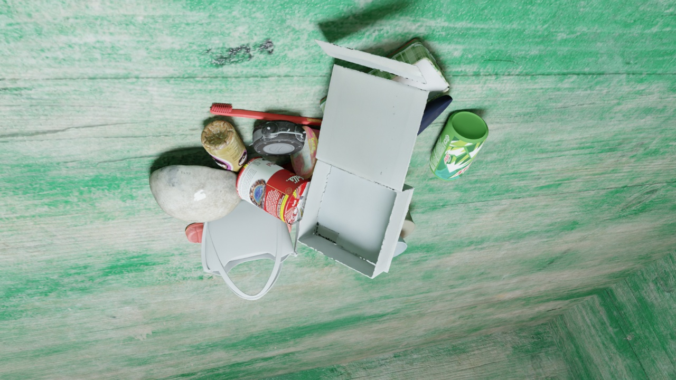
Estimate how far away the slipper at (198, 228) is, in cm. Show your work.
Opposite edges: (185, 232), (289, 232)
Real size across the line of sight ≈ 24.4 cm
Apparent size = 289 − 185 = 104 px
Focal length ≈ 480 px
Distance = focal length × real size / apparent size = 480 × 24.4 / 104 = 112.6 cm
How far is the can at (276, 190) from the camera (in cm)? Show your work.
Opposite edges: (237, 175), (302, 208)
Real size across the line of sight ≈ 13.3 cm
Apparent size = √((302 − 237)² + (208 − 175)²) = 73 px
Distance = focal length × real size / apparent size = 480 × 13.3 / 73 = 87.5 cm
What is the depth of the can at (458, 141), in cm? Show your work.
Opposite edges: (474, 113), (441, 179)
Real size across the line of sight ≈ 15.2 cm
Apparent size = √((474 − 441)² + (179 − 113)²) = 74 px
Distance = focal length × real size / apparent size = 480 × 15.2 / 74 = 98.6 cm
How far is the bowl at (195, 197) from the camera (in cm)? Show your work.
Opposite edges: (152, 193), (238, 194)
Real size across the line of sight ≈ 16.0 cm
Apparent size = √((238 − 152)² + (194 − 193)²) = 86 px
Distance = focal length × real size / apparent size = 480 × 16.0 / 86 = 89.3 cm
